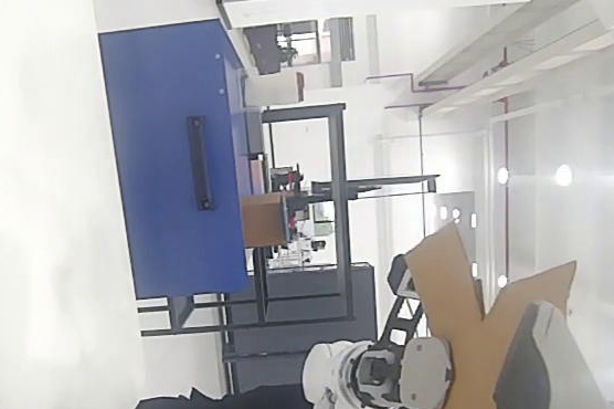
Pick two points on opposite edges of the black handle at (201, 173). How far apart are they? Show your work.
Physical span ≈ 13.8 cm
Opposite edges: (195, 114), (205, 210)
Span in the image = √((205 - 195)² + (210 - 114)²) = 97 px
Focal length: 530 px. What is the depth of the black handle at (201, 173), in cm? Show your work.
Distance from the camera = focal length · physical span / span in the image = 530 · 13.8 / 97 = 75.4 cm
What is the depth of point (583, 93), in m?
5.866
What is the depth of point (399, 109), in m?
7.133
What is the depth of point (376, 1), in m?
5.983
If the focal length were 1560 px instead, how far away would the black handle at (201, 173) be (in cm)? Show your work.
Distance from the camera = focal length · physical span / span in the image = 1560 · 13.8 / 97 = 221.9 cm
